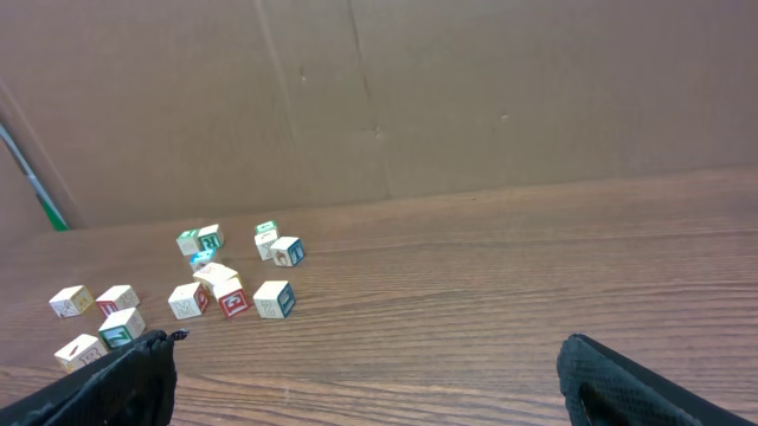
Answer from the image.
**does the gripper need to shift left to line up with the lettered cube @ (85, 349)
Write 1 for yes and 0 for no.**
1

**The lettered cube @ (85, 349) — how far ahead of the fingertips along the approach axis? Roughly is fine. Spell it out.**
nine inches

